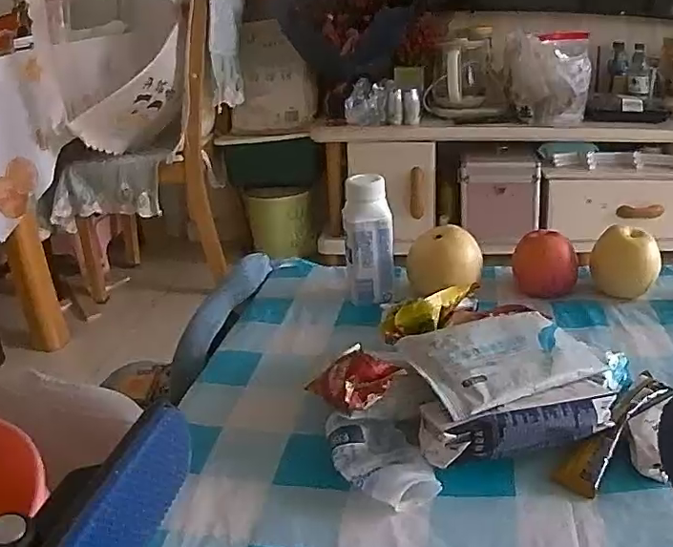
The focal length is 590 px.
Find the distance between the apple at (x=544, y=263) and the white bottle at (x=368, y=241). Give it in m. Around 0.184 metres
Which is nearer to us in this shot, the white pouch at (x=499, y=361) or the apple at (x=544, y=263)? The white pouch
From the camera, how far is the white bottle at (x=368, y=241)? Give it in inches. Around 23.2 inches
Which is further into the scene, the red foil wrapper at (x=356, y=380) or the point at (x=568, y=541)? The red foil wrapper at (x=356, y=380)
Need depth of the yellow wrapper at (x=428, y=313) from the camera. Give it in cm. Around 45.9 centimetres
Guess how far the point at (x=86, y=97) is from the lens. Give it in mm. Around 1309 millimetres
